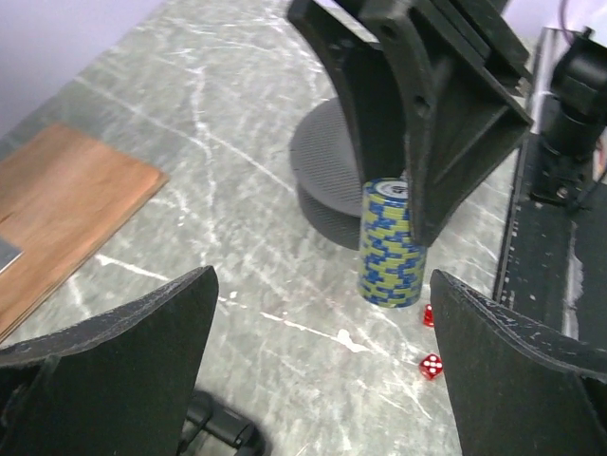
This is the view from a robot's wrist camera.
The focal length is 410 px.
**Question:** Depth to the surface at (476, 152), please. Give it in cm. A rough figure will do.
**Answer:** 20 cm

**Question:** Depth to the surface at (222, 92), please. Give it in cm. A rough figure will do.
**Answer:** 65 cm

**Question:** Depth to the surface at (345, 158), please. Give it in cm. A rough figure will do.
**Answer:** 45 cm

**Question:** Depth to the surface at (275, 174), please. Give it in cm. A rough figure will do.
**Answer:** 54 cm

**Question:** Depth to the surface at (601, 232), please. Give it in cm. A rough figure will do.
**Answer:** 42 cm

